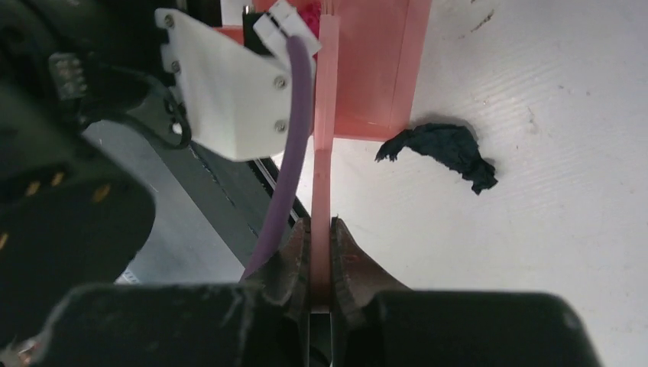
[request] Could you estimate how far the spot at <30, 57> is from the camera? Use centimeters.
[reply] Close to 12 cm.
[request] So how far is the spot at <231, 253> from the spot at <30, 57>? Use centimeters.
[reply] approx 40 cm
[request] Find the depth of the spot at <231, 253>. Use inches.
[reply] About 19 in.
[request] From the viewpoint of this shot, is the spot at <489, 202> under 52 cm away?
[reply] Yes
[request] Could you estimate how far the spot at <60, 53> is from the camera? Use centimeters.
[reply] It's 13 cm away.
